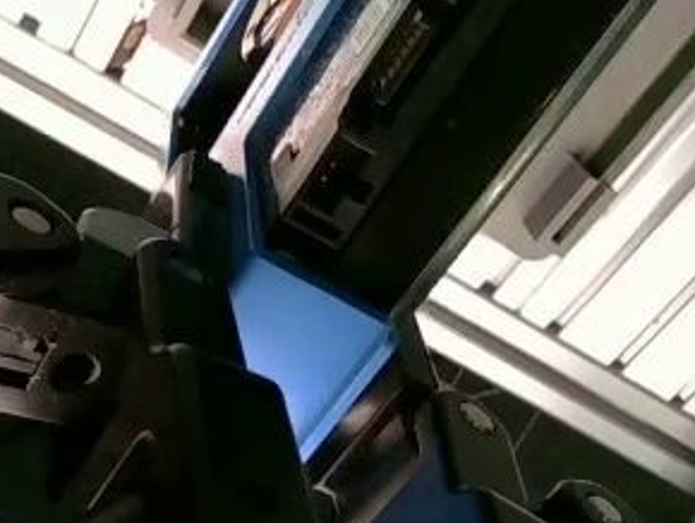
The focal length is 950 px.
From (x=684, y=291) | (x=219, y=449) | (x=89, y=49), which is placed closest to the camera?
(x=219, y=449)

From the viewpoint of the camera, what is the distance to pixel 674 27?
0.407 m

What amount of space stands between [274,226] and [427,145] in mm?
23

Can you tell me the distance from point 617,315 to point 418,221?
0.365 meters

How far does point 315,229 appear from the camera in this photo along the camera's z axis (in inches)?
5.18

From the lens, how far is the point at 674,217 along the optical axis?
0.455 m

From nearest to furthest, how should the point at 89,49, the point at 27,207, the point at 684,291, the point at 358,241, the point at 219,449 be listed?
1. the point at 219,449
2. the point at 27,207
3. the point at 358,241
4. the point at 89,49
5. the point at 684,291

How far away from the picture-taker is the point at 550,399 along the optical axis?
493mm

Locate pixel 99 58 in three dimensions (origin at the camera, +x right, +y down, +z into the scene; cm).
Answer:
(-10.5, -8.6, 39.5)

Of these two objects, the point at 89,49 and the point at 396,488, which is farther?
the point at 89,49

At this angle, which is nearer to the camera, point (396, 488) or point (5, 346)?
point (5, 346)

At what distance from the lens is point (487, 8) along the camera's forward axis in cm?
12.2

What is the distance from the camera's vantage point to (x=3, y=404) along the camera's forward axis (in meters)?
0.102

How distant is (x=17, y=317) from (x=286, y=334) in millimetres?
41

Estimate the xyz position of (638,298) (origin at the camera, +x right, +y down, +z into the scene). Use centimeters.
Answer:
(13.5, 1.8, 47.2)

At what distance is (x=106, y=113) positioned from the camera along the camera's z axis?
409 mm

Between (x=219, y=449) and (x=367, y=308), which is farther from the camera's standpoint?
(x=367, y=308)

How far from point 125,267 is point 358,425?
0.137 ft

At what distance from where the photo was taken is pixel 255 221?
0.443ft

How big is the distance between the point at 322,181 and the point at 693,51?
0.316 metres

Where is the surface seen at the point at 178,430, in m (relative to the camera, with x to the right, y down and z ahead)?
(-0.016, 0.016, 0.086)

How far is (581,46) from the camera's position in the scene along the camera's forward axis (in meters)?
0.122

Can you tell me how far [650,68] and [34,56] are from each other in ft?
0.837
